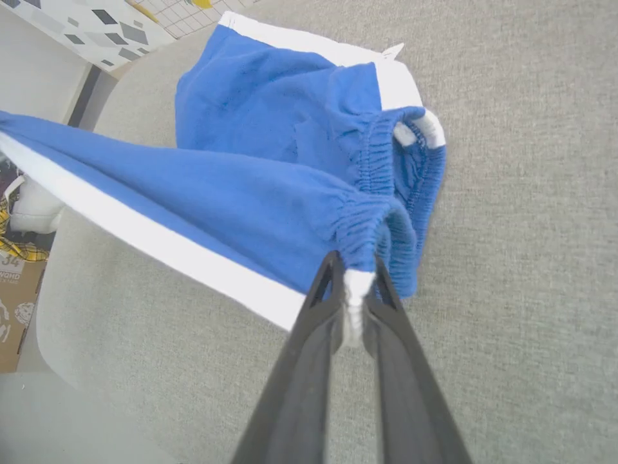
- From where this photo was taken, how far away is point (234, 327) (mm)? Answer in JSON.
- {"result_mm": 243}
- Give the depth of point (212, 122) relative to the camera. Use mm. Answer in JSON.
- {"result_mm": 282}
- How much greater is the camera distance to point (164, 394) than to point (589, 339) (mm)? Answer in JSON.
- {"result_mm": 161}
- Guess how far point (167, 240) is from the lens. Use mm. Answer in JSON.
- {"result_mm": 151}
